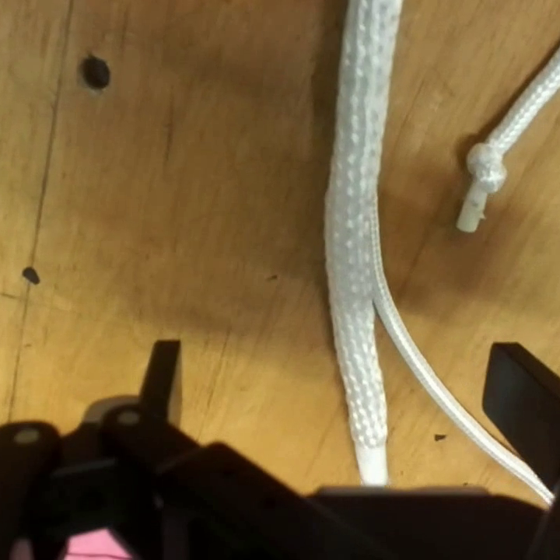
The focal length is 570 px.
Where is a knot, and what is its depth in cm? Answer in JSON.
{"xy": [486, 168], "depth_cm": 16.8}
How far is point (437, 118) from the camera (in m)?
0.169
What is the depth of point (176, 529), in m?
0.096
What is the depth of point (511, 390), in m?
0.146
